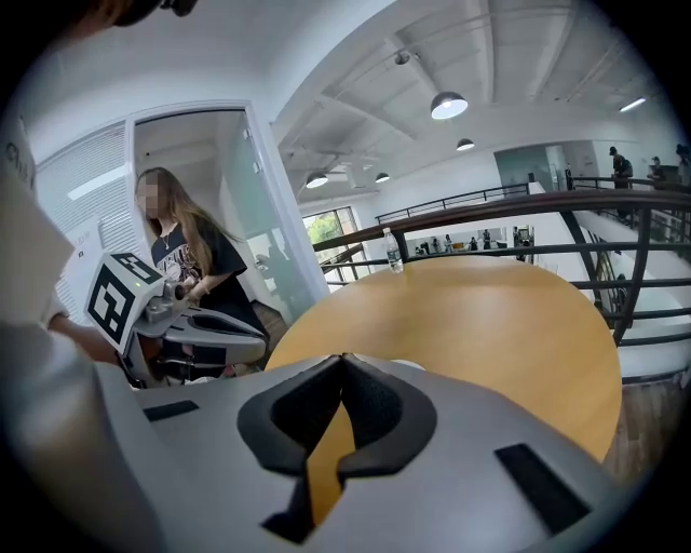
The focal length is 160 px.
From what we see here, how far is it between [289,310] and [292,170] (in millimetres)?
4154

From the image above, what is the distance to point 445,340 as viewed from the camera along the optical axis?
318mm

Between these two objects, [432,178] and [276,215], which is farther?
[432,178]

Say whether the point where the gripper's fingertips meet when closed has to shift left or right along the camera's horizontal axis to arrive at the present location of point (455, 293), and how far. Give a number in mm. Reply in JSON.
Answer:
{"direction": "right", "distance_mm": 359}

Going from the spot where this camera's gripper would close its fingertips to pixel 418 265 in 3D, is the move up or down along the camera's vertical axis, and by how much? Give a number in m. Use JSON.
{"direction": "up", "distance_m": 0.082}

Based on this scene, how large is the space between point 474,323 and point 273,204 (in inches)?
54.75

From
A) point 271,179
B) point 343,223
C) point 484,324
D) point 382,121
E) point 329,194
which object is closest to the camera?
point 484,324

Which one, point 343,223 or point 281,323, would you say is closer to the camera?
point 281,323

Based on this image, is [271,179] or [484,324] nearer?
[484,324]

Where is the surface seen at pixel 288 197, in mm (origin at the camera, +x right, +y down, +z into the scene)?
(-446, -591, 1198)

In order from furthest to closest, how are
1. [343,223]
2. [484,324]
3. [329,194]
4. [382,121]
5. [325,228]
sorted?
[343,223], [325,228], [329,194], [382,121], [484,324]

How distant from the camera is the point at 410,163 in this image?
17.472 feet

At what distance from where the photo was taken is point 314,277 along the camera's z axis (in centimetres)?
134.8

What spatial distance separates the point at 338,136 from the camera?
3584mm

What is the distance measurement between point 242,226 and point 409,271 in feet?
6.537

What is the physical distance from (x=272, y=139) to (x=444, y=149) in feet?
20.115

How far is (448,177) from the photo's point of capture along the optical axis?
4.869 m

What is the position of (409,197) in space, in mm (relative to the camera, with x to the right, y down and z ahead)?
(2668, -3034, 6085)

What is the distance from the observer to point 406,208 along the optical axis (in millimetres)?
6384

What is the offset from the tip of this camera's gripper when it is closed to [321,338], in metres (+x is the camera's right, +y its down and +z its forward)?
(-0.068, 0.164, 0.390)

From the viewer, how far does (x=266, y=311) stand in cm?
318.2

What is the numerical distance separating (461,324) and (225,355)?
454 millimetres

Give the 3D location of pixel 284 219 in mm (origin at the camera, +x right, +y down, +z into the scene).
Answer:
(-471, -401, 1201)

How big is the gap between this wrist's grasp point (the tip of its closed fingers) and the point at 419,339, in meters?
0.328

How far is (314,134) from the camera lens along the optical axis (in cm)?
322.2

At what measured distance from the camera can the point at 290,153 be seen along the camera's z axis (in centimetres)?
354.7

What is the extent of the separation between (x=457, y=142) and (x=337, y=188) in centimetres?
450.9
